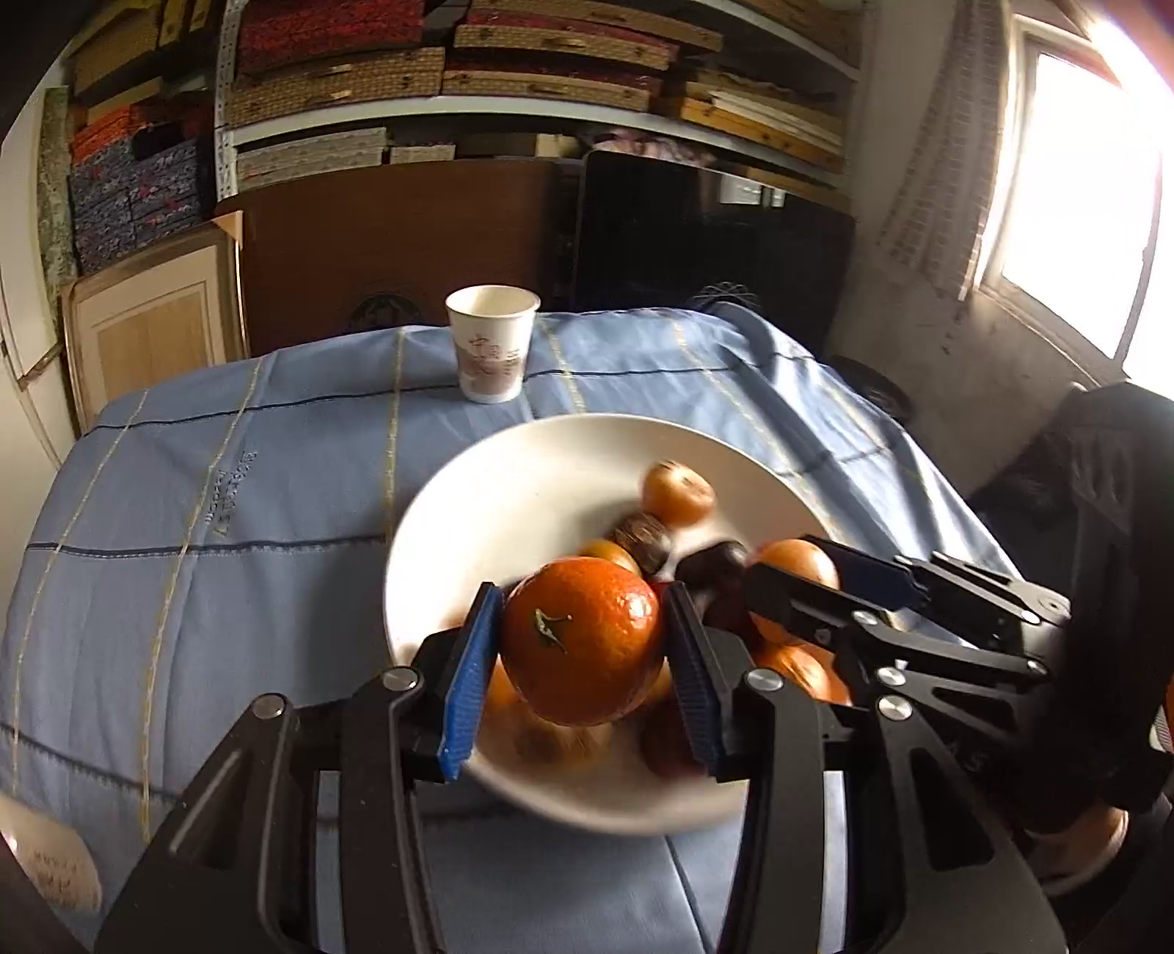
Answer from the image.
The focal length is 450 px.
Question: how wide the small orange fruit at (580, 624) is? Tell me briefly.
Answer: Around 0.040 m, I'd say.

Question: Find the distance between the paper cup and the camera. Tell me briefly.
Answer: Close to 0.310 m.

Question: What is the distance between the camera and the small orange fruit at (580, 624)? Tell me briefly.
Answer: Close to 0.100 m.

